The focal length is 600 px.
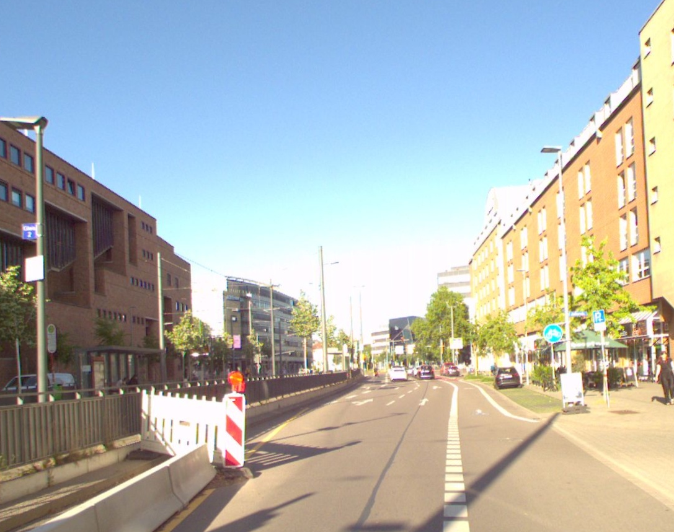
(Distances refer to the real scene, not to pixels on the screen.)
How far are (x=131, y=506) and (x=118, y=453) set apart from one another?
449cm

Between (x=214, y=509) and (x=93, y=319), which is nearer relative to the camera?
(x=214, y=509)

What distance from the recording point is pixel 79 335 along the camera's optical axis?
190ft

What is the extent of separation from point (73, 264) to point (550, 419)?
5467 cm

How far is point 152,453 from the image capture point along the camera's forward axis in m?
9.84

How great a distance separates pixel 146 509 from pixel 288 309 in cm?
3636

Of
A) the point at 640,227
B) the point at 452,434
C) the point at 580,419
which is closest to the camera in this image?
the point at 452,434

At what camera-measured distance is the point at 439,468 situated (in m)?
8.79

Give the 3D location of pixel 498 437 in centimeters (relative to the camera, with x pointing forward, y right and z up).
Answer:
(1286, 365, -378)

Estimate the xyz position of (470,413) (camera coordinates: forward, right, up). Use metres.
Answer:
(20.48, 4.79, -5.17)

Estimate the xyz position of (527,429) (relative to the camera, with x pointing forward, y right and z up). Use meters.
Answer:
(14.57, 4.91, -4.09)

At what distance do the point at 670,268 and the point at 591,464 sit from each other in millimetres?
25853

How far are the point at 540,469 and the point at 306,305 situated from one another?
2780 centimetres

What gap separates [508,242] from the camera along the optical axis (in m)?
74.9

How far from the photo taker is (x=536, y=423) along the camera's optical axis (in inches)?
638

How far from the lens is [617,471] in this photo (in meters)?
8.16

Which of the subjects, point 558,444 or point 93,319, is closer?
point 558,444

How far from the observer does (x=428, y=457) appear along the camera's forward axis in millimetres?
9961

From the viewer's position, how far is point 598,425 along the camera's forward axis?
14137mm

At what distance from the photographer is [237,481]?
26.9 feet

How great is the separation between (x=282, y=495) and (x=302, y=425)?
10.1 meters

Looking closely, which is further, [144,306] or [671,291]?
[144,306]

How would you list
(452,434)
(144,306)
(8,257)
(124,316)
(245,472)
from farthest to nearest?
(144,306) → (124,316) → (8,257) → (452,434) → (245,472)
